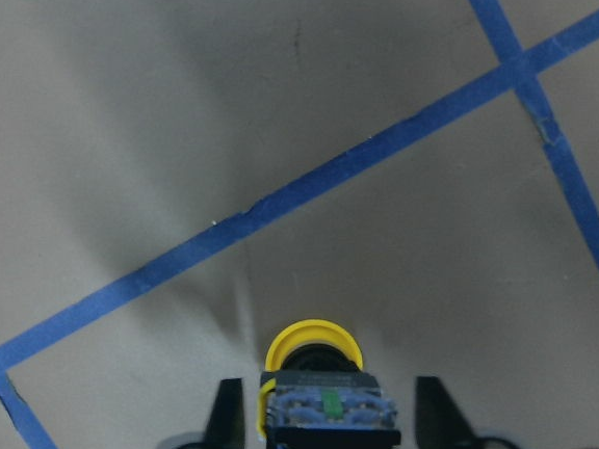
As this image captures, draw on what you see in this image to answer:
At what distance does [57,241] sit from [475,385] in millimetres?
179

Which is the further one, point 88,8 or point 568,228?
point 568,228

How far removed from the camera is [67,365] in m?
0.19

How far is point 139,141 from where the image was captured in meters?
0.18

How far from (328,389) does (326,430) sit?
1.9 cm

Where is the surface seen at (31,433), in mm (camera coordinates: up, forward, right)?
(-85, 193, -109)

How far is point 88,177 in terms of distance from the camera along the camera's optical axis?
0.600 ft

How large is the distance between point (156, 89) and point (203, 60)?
21mm

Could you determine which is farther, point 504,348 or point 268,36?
point 504,348

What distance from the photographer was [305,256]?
0.19 metres

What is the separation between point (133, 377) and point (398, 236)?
121 mm

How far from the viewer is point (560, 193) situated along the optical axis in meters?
0.20

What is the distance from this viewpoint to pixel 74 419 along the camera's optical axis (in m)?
0.19

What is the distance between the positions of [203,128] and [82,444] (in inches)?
5.42

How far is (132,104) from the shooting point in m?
0.18

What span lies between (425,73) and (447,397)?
0.12 m

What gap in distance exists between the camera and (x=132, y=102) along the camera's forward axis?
0.18 meters

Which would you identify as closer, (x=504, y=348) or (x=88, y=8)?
(x=88, y=8)

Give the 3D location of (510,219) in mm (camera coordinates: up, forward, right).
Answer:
(2, 195, 84)

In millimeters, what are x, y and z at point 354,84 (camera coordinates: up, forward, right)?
(53, 185, 21)

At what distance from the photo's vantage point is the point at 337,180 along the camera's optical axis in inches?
7.44
